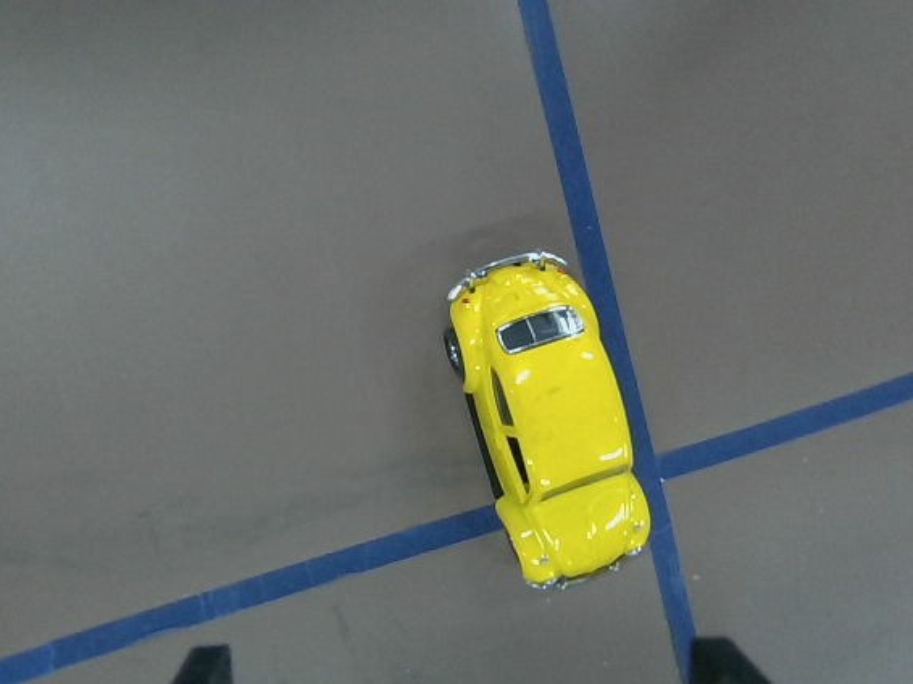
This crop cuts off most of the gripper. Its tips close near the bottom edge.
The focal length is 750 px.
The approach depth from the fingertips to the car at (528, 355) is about 74 millimeters.
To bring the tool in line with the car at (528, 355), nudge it right.
